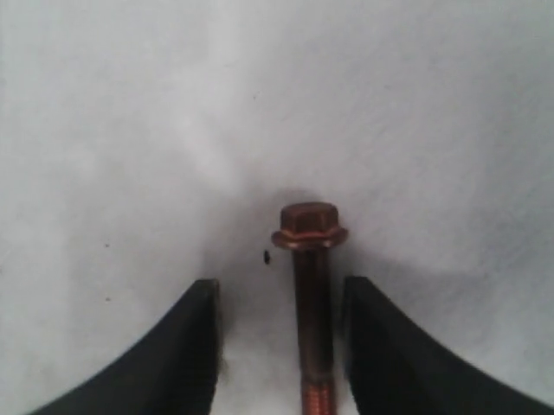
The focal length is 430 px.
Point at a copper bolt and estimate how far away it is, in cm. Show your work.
Position in the image: (312, 290)
Opposite edges: (300, 374), (312, 202)
Size in pixels = √((312 - 300)² + (374 - 202)²) = 172 px
Physical size ≈ 4.9 cm
Distance = focal length · physical size / size in pixels = 430 · 4.9 / 172 = 12.2 cm
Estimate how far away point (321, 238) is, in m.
0.114
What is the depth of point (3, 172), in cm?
12.6
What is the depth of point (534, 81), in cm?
12.1
